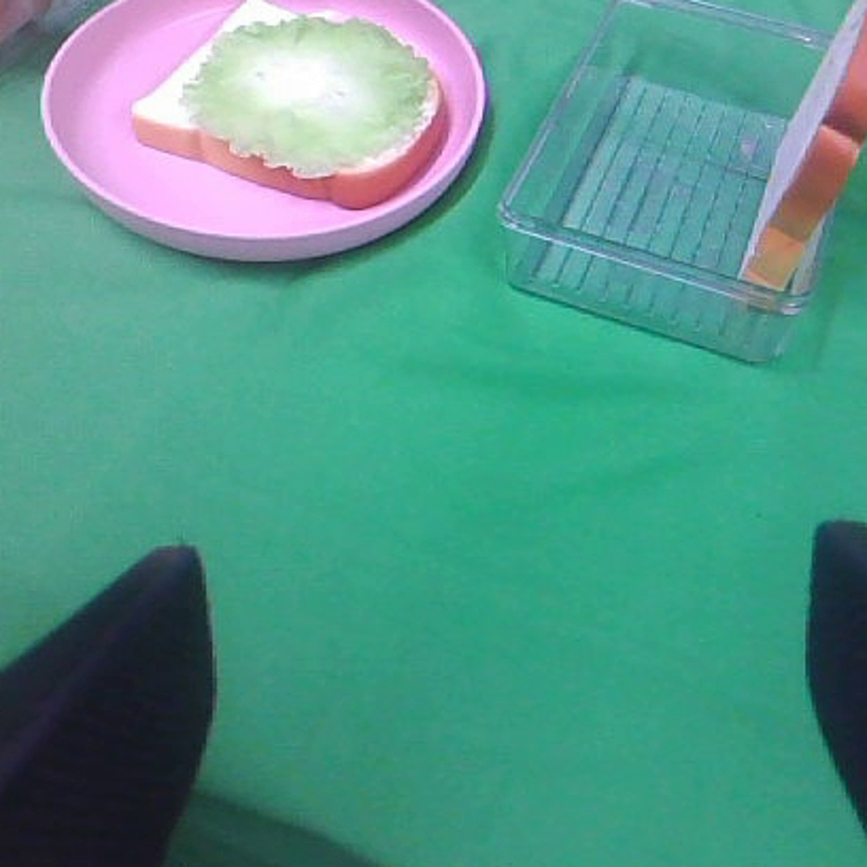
**Question:** Can you tell whether the slice at (313, 113) is broader than 20 centimeters?
A) No
B) Yes
**Answer:** A

**Question:** Between the plate at (177, 200) and the slice at (313, 113), what's the distance?
A) 10.6 centimeters
B) 15.3 centimeters
C) 7.4 centimeters
**Answer:** C

**Question:** Please tell me the depth of the slice at (313, 113) as seen from the camera.
A) 25.8 centimeters
B) 49.4 centimeters
**Answer:** B

**Question:** Need depth of the plate at (177, 200) from the camera.
A) 8.3 centimeters
B) 27.1 centimeters
C) 15.0 centimeters
D) 49.0 centimeters
**Answer:** D

